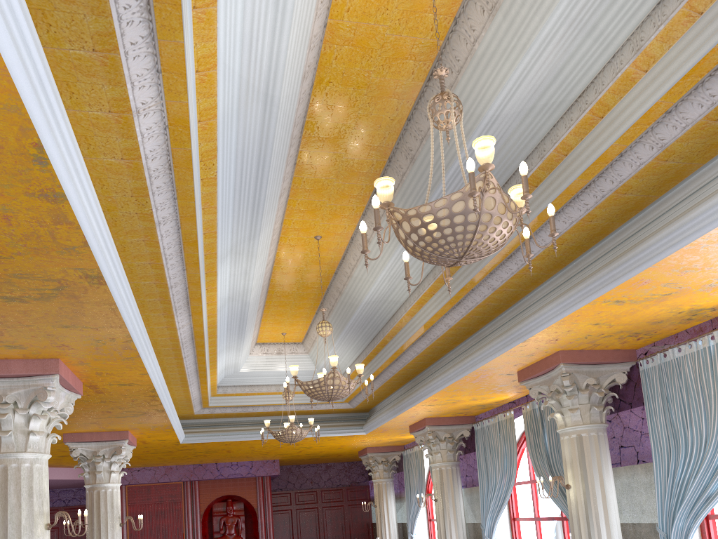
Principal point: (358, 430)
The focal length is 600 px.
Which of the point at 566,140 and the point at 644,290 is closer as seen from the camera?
the point at 566,140

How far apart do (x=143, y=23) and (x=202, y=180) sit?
1718mm

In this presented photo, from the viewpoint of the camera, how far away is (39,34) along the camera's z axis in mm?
2720

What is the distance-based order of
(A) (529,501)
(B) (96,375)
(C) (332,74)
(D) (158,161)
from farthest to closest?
(A) (529,501) > (B) (96,375) > (C) (332,74) > (D) (158,161)

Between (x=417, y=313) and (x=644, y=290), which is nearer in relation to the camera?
(x=644, y=290)

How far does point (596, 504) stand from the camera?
7.23 metres

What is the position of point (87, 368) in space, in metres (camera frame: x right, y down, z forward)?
(-2.82, -0.66, 6.25)

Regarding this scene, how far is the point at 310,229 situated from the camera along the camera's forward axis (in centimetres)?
721

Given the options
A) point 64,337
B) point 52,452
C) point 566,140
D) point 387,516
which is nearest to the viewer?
point 566,140

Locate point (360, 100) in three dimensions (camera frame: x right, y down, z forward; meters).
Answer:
(0.01, -2.76, 5.02)

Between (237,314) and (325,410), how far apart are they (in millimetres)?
4983

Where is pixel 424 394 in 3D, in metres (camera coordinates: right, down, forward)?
(1.04, -0.59, 9.55)

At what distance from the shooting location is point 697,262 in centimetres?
466

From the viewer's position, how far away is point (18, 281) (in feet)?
13.1

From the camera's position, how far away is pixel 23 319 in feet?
15.5

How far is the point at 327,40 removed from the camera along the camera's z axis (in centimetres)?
436

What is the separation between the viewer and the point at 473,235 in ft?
10.3

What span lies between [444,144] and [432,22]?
3.27ft

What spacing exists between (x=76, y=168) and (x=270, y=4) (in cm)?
153

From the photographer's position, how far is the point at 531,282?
20.9 feet

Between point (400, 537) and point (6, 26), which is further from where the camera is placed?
point (400, 537)

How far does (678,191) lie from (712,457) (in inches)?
114

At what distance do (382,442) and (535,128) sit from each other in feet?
36.6
